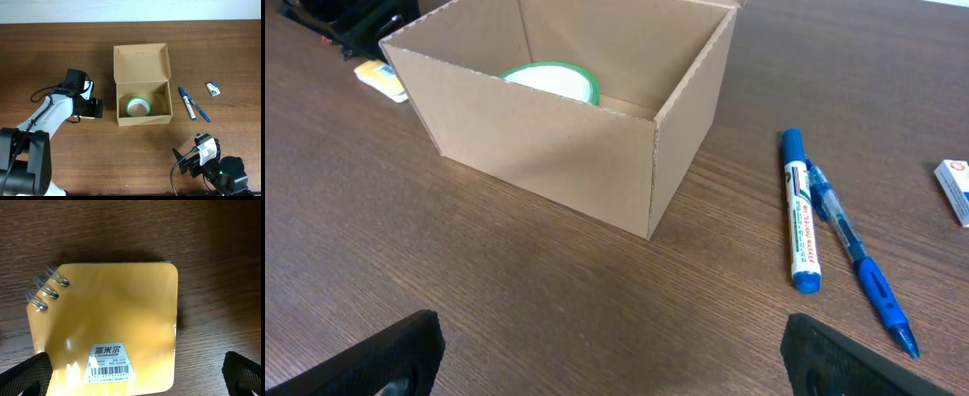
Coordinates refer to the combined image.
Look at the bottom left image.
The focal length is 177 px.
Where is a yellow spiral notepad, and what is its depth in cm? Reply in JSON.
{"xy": [106, 325], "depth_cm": 9.6}
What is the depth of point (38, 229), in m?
0.097
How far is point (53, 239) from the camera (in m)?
0.099
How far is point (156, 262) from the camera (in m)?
0.096
